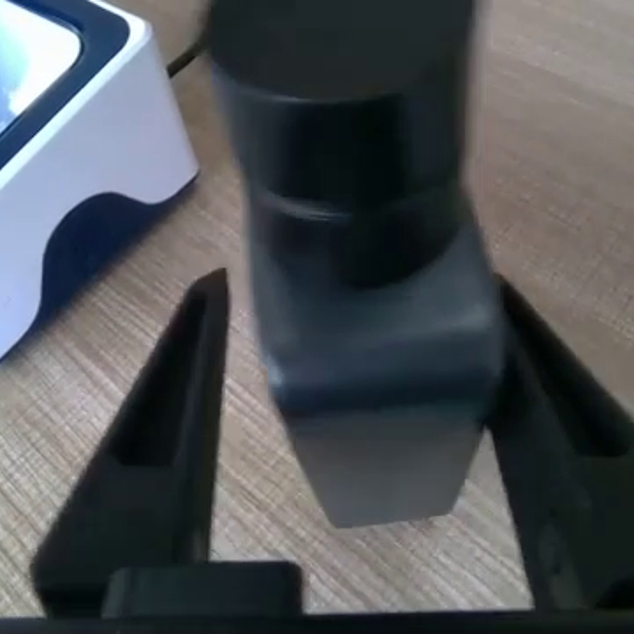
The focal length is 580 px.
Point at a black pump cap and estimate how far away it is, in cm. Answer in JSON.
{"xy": [340, 71], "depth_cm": 5.6}
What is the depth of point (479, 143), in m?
0.24
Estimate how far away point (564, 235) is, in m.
0.22
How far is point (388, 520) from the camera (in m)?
0.15
